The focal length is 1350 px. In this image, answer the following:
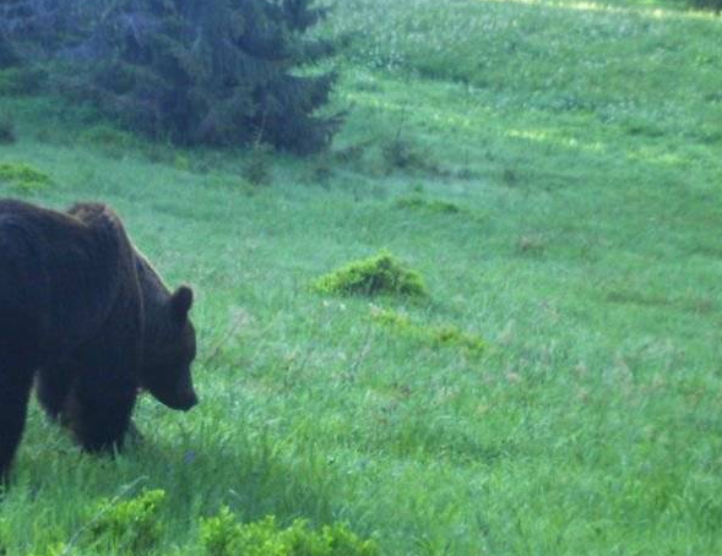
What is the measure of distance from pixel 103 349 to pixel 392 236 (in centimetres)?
1361

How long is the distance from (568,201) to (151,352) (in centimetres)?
1779

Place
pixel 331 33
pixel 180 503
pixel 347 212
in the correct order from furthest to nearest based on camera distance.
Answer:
pixel 331 33, pixel 347 212, pixel 180 503

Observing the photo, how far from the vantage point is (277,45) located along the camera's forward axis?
2889cm

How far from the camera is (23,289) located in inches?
251

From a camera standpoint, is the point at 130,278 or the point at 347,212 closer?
the point at 130,278

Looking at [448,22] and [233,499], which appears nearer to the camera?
[233,499]

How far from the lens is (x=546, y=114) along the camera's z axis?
33003mm

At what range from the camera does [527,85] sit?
116 ft

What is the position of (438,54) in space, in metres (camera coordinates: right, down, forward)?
(2.17, -6.31, 38.12)

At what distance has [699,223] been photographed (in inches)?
960

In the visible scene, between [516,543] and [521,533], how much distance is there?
0.60ft

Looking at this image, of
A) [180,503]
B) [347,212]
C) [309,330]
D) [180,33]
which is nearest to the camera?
[180,503]

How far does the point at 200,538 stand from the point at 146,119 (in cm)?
2227

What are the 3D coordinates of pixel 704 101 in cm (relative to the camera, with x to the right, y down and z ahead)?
(810, -419, 3206)

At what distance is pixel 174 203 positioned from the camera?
19.3 m

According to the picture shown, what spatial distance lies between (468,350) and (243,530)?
7.13 m

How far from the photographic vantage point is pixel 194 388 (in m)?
8.75

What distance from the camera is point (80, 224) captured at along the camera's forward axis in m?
7.12

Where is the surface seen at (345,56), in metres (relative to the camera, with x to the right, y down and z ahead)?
(-0.46, -6.36, 38.75)

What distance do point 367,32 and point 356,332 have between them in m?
28.8

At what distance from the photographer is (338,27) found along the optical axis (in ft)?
133

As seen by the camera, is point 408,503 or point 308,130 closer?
point 408,503
